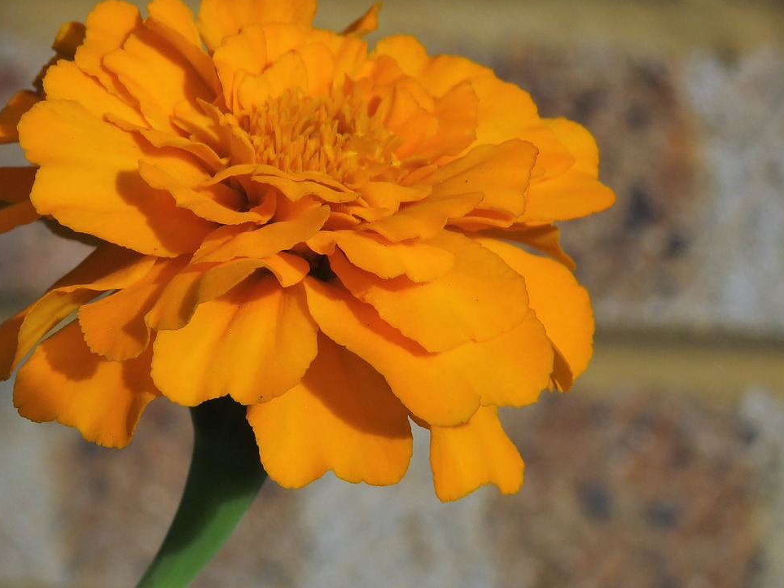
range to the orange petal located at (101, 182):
5.1 inches.
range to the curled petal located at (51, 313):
5.0 inches.
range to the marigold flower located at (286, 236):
4.8 inches.
